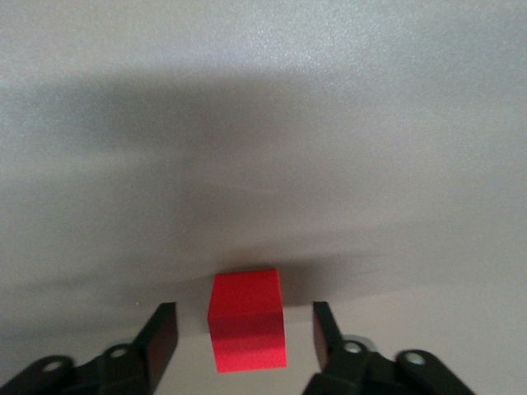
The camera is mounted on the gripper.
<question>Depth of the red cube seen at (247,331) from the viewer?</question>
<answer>That's 14.8 centimetres.</answer>
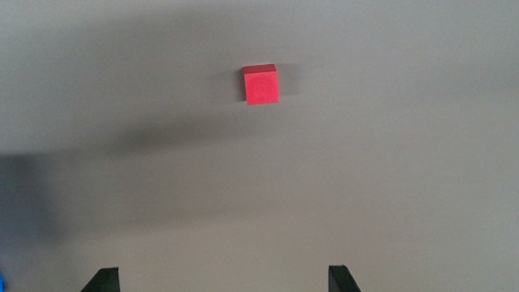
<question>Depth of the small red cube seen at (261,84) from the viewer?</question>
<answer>That's 37.8 centimetres.</answer>
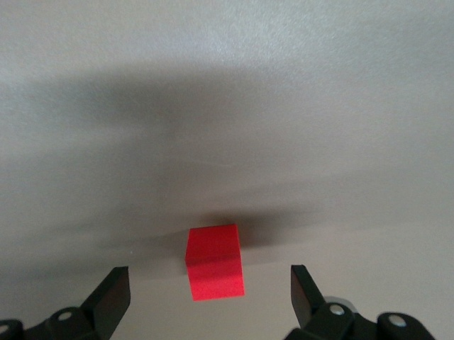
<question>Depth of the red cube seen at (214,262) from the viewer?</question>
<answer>That's 17.2 centimetres.</answer>
